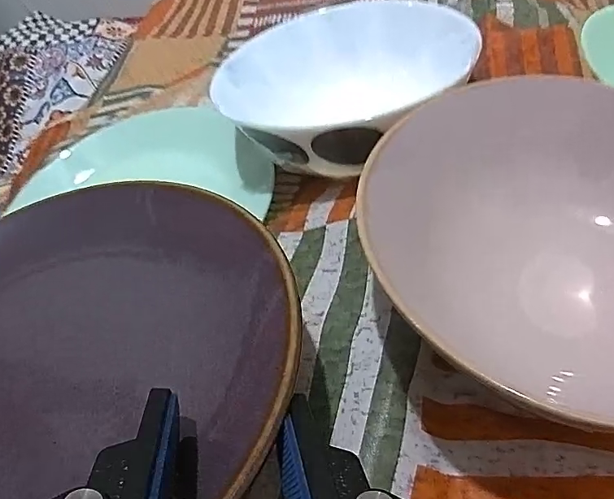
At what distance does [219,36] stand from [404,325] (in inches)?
21.22

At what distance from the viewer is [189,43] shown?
593 millimetres

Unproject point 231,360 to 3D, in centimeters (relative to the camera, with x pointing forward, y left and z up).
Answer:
(13.2, 2.0, -3.0)

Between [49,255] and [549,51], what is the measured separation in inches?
11.91

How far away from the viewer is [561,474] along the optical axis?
129mm

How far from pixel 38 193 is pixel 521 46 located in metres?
0.327

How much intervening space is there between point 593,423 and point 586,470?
4.8 centimetres

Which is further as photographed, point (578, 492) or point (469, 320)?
point (469, 320)

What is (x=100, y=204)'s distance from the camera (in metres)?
0.187

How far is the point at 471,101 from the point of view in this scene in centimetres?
19.1

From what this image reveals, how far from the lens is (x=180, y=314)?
0.150 meters

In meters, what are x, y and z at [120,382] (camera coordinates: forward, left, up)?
(0.140, 0.056, -0.040)

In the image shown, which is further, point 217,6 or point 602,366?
point 217,6

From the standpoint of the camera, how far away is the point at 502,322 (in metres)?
0.174

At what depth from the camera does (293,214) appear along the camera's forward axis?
0.779 ft

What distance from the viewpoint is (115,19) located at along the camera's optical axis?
833mm

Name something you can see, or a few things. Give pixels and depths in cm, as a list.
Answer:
- mint plate (154, 162): 31.3 cm
- purple plate (73, 357): 15.2 cm
- pink bowl (585, 252): 17.5 cm
- spotted bowl (350, 73): 29.2 cm

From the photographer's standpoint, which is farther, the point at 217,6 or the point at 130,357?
the point at 217,6
